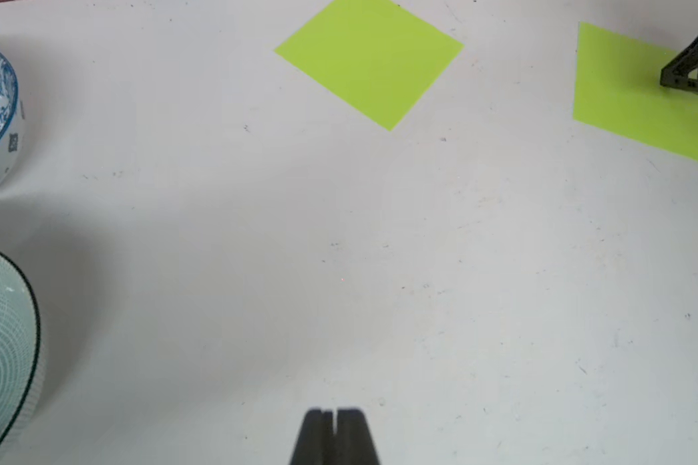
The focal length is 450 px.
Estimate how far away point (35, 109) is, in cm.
32.1
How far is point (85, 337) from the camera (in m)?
0.247
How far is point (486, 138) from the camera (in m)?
0.344
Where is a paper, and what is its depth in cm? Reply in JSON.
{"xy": [365, 47], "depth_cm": 38.3}
